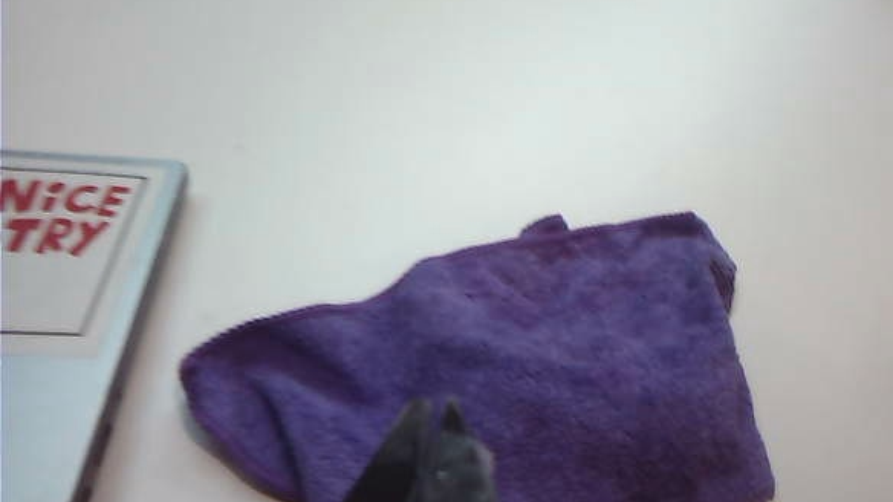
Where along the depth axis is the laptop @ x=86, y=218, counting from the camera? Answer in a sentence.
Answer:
The scene depth at the laptop is 28.0 cm.
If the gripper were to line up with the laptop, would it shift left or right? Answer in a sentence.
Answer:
Relative to my fingers, the laptop is on my left.
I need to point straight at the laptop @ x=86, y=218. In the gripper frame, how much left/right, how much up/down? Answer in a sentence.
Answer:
The sideways and vertical offset from the gripper's axis to the laptop @ x=86, y=218 is 15.9 cm to the left and 8.0 cm down.
